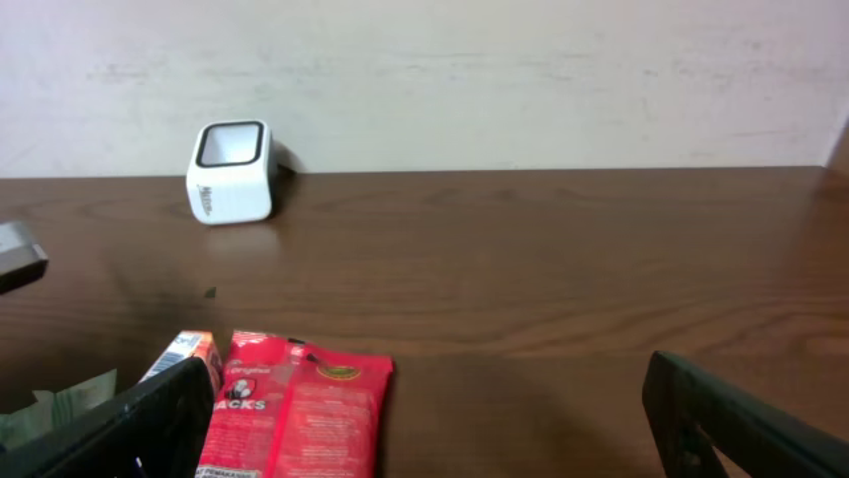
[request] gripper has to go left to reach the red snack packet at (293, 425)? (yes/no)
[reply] yes
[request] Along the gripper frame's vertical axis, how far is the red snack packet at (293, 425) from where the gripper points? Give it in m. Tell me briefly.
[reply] 0.118 m down in the tool frame.
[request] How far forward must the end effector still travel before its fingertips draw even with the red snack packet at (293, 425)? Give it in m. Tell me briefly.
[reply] Close to 0.096 m.
